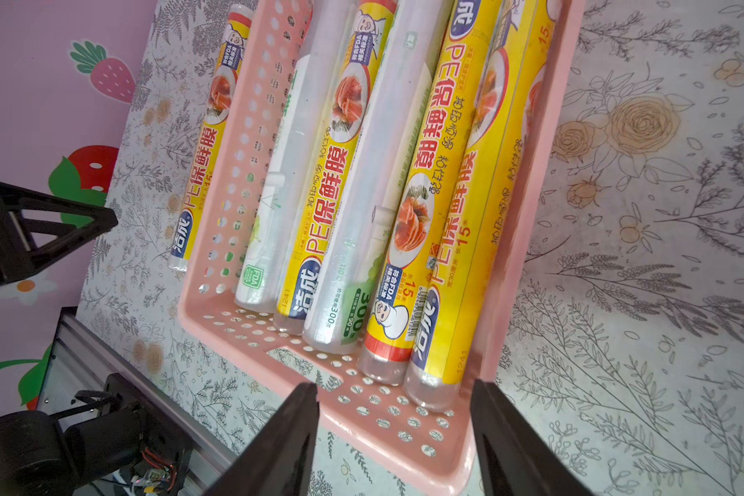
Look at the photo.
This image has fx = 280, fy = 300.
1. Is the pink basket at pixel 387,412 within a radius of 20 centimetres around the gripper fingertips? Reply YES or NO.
YES
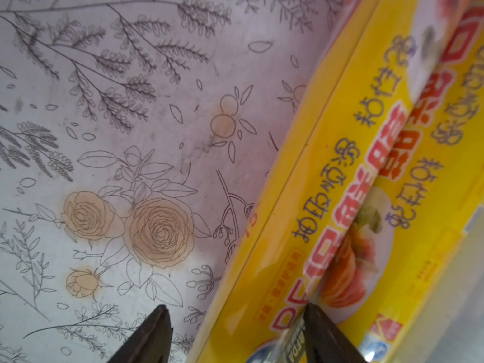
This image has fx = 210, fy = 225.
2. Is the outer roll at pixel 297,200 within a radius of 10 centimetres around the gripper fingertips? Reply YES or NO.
YES
